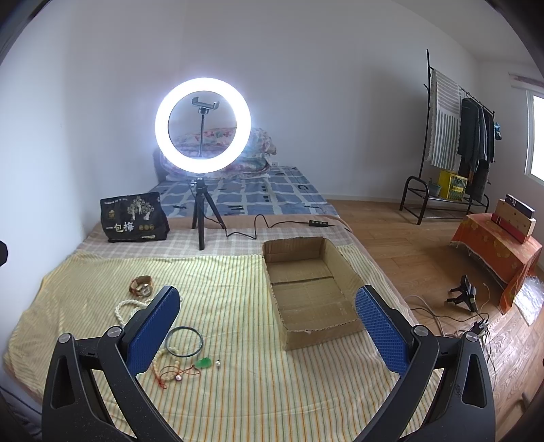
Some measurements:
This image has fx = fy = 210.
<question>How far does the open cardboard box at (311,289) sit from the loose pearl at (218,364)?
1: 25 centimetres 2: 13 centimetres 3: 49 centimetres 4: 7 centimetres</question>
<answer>1</answer>
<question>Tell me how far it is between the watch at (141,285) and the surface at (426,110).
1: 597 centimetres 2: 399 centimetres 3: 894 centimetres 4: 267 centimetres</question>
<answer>4</answer>
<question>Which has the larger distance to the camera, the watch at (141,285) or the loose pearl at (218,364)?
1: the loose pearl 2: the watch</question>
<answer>2</answer>
